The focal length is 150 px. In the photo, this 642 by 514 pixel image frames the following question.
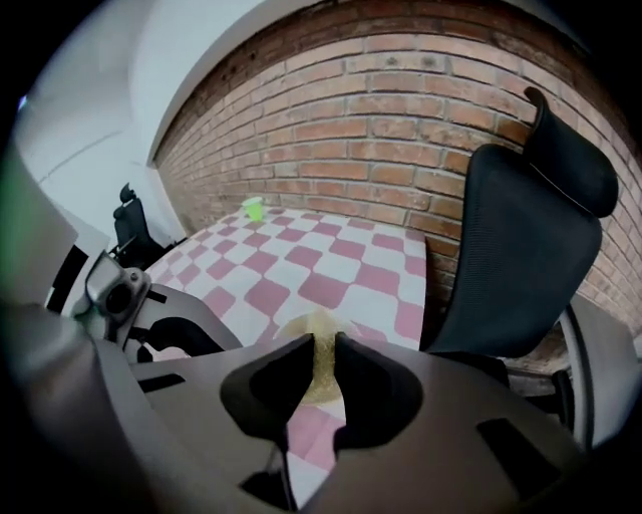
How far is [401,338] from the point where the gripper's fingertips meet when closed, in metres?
0.17

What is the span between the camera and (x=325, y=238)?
0.42 m

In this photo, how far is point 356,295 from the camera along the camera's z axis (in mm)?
271

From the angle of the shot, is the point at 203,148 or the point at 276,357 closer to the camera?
the point at 276,357

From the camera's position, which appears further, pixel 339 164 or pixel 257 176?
pixel 257 176

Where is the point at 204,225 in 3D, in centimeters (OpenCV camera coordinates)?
(-119.5, -33.6, 126.4)

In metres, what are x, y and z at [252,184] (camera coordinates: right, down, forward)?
(-0.340, -0.355, 0.637)

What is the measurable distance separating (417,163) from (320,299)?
1.327ft

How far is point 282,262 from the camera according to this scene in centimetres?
35.5

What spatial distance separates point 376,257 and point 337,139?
1.157 ft

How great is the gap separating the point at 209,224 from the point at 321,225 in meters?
1.26

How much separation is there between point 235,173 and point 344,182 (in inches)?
23.23

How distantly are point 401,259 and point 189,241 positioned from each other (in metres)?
0.76

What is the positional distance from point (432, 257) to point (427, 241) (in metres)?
0.06

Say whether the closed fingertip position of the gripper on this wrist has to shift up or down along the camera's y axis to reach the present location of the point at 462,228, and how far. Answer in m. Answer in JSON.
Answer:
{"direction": "up", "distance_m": 0.105}

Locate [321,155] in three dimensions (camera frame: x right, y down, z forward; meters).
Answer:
(-0.008, -0.326, 0.420)

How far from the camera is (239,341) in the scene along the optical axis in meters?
0.11

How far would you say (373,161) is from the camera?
36.4 centimetres

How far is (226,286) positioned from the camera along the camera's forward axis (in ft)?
1.01

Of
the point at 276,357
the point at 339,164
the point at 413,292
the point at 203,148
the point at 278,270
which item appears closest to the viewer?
the point at 276,357

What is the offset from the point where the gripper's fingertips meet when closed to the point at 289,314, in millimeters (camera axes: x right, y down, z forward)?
(-53, 43, 143)

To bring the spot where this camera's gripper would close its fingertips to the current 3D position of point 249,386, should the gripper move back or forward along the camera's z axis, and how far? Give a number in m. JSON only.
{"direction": "back", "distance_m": 0.065}

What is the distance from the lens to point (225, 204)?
33.38 inches

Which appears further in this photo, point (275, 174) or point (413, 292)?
point (275, 174)

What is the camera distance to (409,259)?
33.3 centimetres

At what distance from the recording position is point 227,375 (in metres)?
0.04

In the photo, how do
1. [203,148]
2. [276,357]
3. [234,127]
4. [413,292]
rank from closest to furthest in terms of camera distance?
[276,357] < [413,292] < [234,127] < [203,148]
